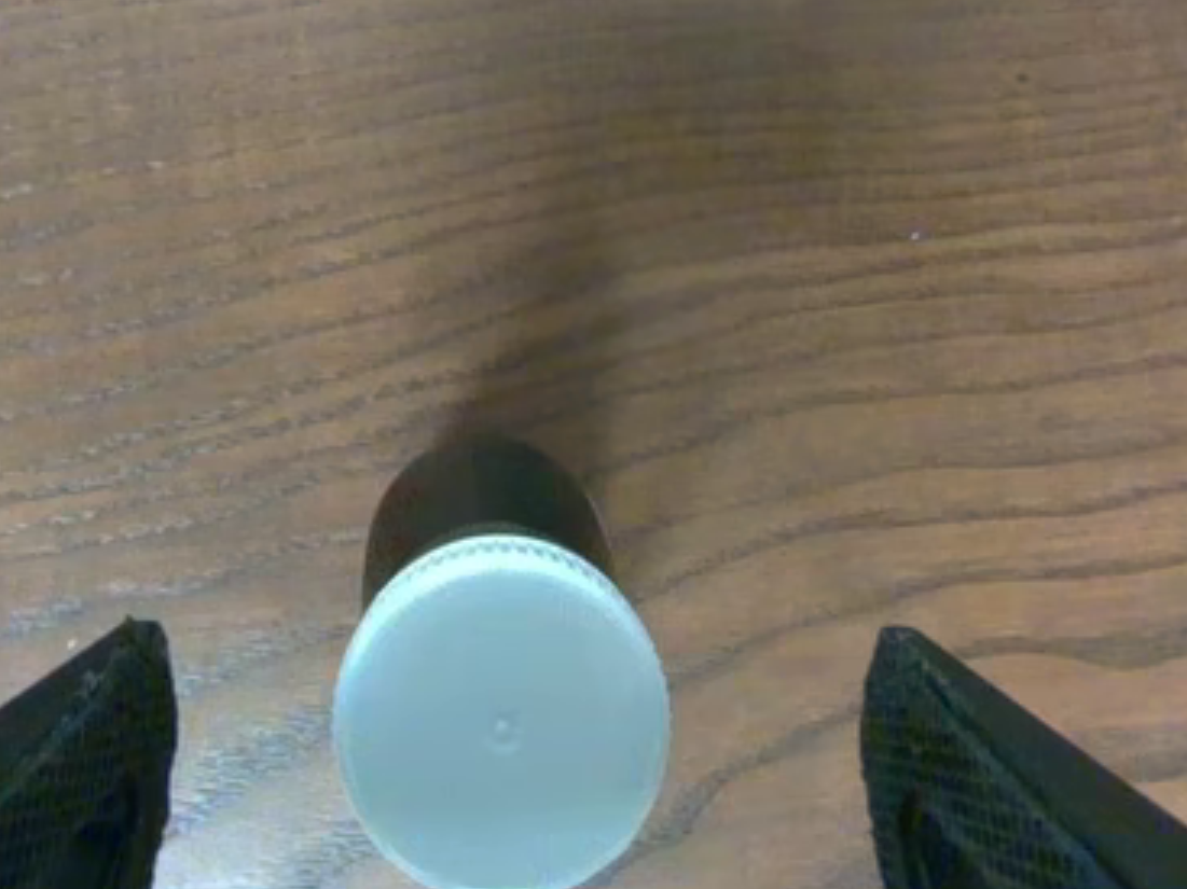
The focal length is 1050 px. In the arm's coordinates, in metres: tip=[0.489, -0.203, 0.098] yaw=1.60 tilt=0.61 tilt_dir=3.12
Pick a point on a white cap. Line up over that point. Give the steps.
White cap: at (502, 696)
Spot straight below the gripper: (515, 710)
Error right in the picture ≈ -0.001 m
Error up in the picture ≈ 0.002 m
Picture right, in the arm's axes = (cos(yaw), sin(yaw)) = (cos(1.60), sin(1.60)) = (-0.029, 1.000)
Picture up, in the arm's axes = (-sin(yaw), cos(yaw)) = (-1.000, -0.029)
Move = error right × picture right + error up × picture up = -0.001 × (-0.029, 1.000) + 0.002 × (-1.000, -0.029) = (-0.002, -0.001) m
New position = tip + move = (0.489, -0.203) + (-0.002, -0.001) = (0.487, -0.204) m
Distance to move = √((-0.002)² + (-0.001)²) = 0.002 m
Already lined up (within 0.02 m)? 0.002 < 0.02, so yes
